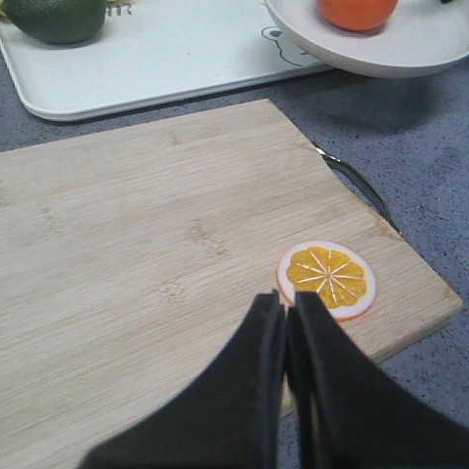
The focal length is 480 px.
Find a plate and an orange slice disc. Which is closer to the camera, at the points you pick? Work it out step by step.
Plate: at (427, 36), depth ~ 42.5 cm
Orange slice disc: at (325, 268), depth ~ 28.8 cm
Depths: 28.8 < 42.5
Answer: orange slice disc
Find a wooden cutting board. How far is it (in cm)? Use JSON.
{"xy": [127, 244], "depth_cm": 28.7}
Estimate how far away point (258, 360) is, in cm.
8.6
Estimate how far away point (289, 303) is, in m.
0.272
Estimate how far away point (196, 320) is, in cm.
25.6
